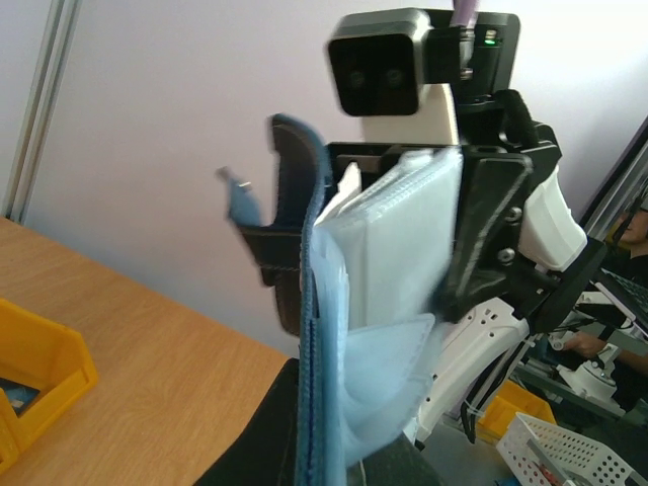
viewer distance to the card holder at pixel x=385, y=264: 110 millimeters
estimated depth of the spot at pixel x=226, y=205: 760 millimeters
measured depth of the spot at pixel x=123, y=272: 812 millimeters
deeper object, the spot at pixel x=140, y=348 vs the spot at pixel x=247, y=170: the spot at pixel x=247, y=170
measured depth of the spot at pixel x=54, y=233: 809 millimeters
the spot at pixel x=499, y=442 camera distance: 743 millimeters
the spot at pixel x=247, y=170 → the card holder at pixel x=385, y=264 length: 665 millimeters
